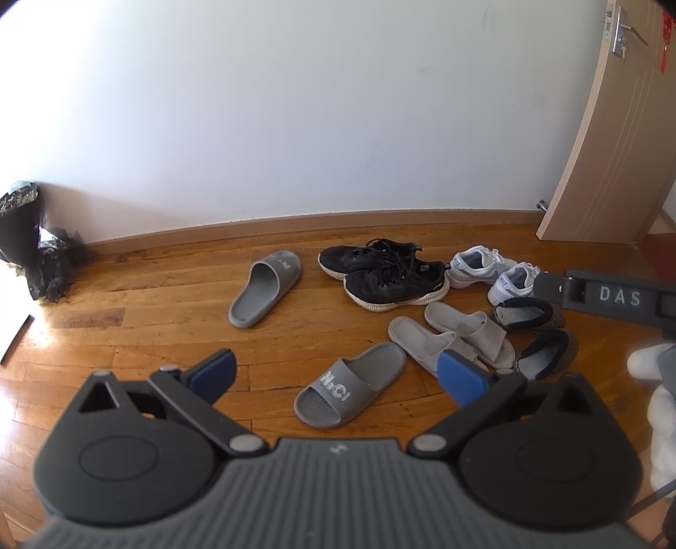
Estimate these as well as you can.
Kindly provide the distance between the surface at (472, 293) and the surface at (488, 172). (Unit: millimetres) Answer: 396 mm.
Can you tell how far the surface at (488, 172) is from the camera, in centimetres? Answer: 84.7 cm.
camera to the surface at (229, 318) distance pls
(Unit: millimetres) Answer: 698 mm.
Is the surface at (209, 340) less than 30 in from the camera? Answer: Yep.
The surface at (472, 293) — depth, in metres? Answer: 0.775 m.
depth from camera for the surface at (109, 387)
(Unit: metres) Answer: 0.071 m.
